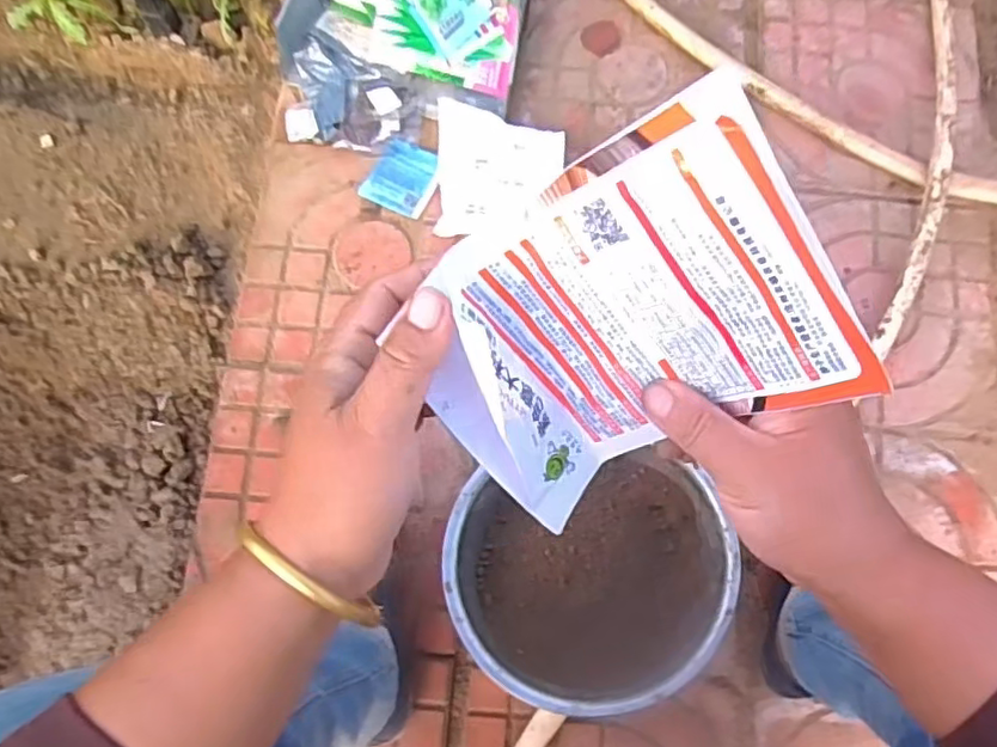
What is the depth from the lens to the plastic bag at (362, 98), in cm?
89.1
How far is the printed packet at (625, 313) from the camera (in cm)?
28.8
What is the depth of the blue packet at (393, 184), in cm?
86.5
